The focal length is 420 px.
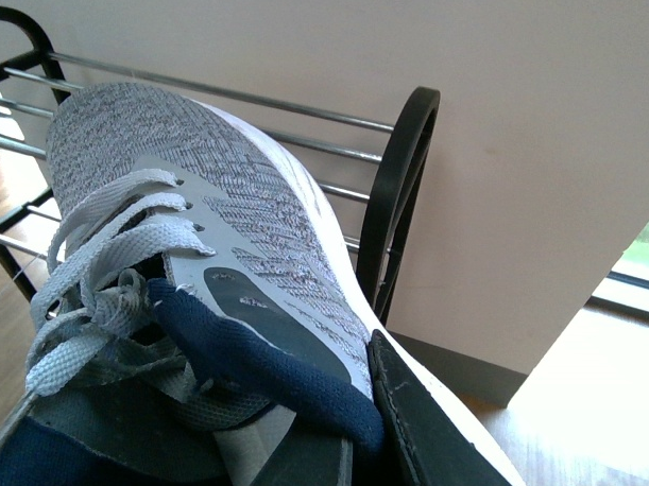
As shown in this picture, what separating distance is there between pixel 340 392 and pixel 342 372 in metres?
0.010

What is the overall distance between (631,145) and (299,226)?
15.09 inches

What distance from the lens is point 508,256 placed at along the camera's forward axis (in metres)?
0.503

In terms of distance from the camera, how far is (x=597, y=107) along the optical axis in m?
0.363

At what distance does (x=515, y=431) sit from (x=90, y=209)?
835 millimetres

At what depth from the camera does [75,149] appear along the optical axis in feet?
0.571

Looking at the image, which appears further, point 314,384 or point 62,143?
point 62,143

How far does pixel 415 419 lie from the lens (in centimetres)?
6.8

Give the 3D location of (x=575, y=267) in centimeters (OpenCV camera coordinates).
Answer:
(29.4, 2.9, 49.1)

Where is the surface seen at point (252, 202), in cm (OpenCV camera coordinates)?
(-2.3, -1.3, 13.5)

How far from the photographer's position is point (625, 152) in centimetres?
38.2

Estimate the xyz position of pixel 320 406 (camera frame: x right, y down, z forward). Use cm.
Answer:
(-0.1, 2.5, 6.5)

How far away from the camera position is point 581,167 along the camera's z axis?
40.3 cm

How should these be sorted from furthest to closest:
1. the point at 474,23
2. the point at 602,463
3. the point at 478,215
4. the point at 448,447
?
the point at 602,463, the point at 478,215, the point at 474,23, the point at 448,447

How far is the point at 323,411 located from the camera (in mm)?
66

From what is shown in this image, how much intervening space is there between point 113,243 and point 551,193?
1.446 feet

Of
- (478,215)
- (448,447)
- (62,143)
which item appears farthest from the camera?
(478,215)

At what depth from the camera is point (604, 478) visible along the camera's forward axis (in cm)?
69.4

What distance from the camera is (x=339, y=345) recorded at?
0.271 ft

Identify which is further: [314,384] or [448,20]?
[448,20]

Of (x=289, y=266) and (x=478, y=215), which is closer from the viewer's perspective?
(x=289, y=266)

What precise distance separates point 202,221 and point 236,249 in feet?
0.052

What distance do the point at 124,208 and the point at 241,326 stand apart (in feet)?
0.263
